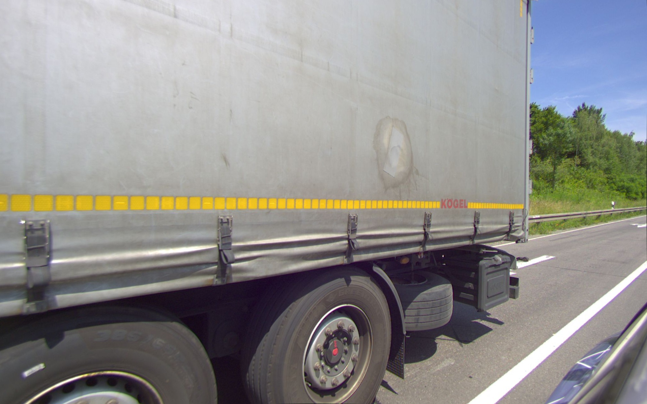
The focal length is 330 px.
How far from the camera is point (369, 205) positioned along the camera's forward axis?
2.22 m

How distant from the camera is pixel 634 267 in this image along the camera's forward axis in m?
7.40

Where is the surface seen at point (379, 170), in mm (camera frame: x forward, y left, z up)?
(1832, -306, 164)

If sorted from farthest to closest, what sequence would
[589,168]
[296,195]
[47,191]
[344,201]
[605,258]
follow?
[589,168] → [605,258] → [344,201] → [296,195] → [47,191]

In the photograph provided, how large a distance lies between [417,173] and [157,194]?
5.28 feet

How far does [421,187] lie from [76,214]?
2.05 metres

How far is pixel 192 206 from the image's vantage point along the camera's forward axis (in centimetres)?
137

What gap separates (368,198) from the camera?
6.99ft

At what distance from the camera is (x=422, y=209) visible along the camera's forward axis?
7.98 feet

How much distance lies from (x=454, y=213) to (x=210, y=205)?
6.74 ft

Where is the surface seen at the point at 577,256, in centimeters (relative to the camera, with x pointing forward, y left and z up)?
(872, -654, -136)

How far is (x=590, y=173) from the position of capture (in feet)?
174

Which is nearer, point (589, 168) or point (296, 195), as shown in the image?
point (296, 195)

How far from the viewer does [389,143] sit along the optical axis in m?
1.99

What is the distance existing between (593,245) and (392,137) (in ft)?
41.4

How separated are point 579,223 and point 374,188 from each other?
2191 centimetres

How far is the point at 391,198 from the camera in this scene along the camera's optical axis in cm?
219

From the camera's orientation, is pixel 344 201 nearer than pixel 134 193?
No

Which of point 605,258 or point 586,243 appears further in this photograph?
point 586,243

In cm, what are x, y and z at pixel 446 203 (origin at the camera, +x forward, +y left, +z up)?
(268, -98, -1)

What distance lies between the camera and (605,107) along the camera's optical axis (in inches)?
2556

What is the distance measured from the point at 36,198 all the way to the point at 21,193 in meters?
0.04

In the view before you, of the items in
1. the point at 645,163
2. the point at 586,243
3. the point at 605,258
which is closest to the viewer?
the point at 605,258
